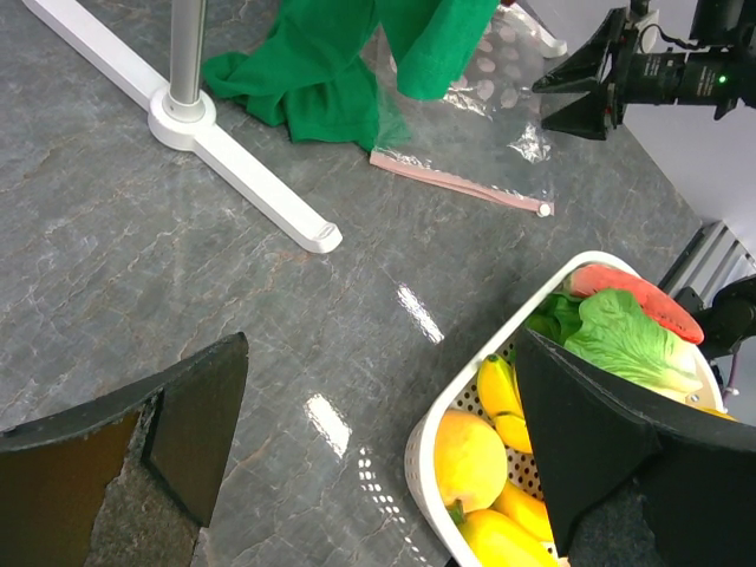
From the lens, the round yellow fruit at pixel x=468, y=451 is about 36.8 cm away.
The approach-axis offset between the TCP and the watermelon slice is 21.6 cm.
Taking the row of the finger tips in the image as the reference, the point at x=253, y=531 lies below it.
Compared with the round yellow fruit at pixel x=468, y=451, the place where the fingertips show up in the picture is higher.
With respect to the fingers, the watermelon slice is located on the right.
